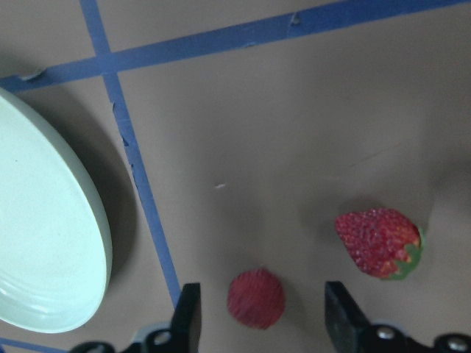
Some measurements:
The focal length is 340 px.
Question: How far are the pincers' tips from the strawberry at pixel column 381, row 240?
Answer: The fingertips are 6.0 cm from the strawberry at pixel column 381, row 240.

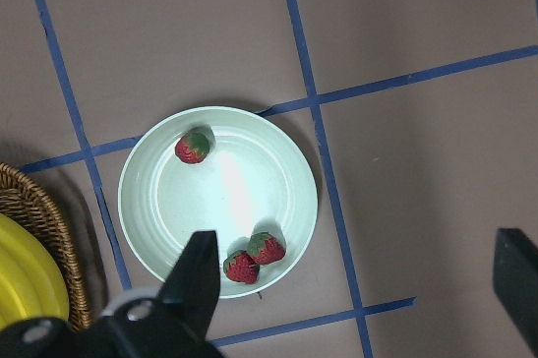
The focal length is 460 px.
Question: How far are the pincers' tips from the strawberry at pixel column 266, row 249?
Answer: The fingertips are 31.6 cm from the strawberry at pixel column 266, row 249.

